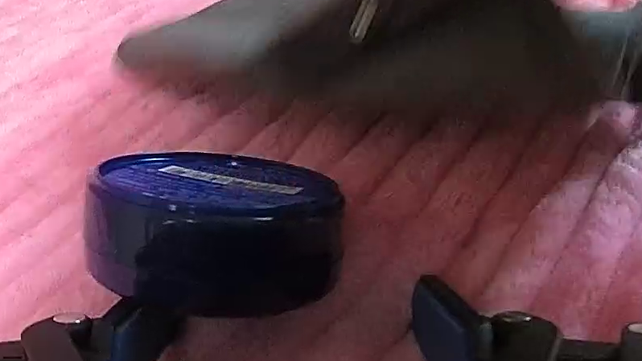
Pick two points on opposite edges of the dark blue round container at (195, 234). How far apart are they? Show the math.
Actual size ≈ 5.7 cm
Edges: (84, 224), (341, 245)
Size in the image = √((341 − 84)² + (245 − 224)²) = 258 px
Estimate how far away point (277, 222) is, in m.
0.119
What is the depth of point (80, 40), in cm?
28.5
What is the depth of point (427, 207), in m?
0.180
